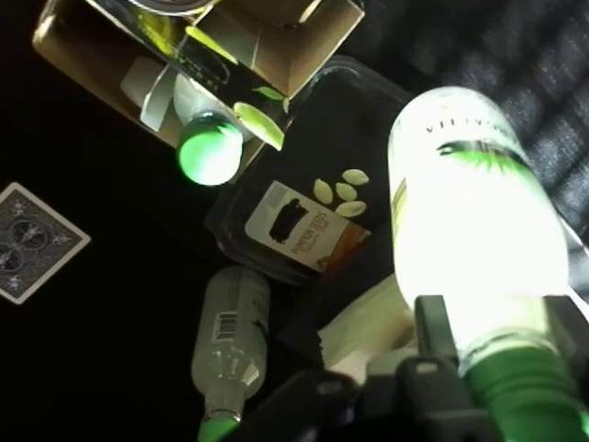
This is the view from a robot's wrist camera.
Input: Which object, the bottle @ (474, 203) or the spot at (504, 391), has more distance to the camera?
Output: The bottle @ (474, 203) is the farther one.
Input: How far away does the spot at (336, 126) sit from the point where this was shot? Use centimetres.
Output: The depth is 46.2 centimetres.
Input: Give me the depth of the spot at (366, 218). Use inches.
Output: Its depth is about 19.7 inches.
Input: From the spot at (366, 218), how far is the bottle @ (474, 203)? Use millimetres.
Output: Looks like 332 millimetres.
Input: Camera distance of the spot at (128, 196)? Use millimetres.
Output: 502 millimetres from the camera.
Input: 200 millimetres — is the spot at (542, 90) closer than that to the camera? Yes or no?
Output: No.
